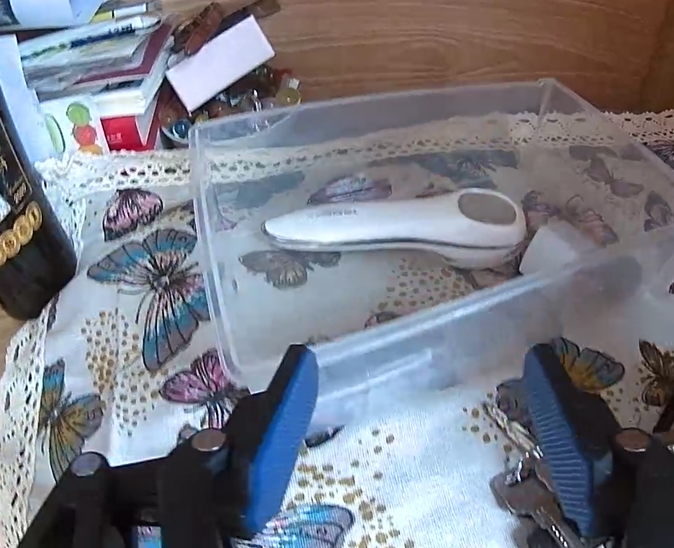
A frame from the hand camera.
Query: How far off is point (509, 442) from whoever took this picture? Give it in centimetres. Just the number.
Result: 18.1
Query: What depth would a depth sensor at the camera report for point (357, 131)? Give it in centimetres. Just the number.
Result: 29.6
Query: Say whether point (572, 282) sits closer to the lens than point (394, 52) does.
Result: yep
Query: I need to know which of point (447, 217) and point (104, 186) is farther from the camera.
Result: point (104, 186)
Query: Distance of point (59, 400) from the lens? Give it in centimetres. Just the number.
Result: 19.7
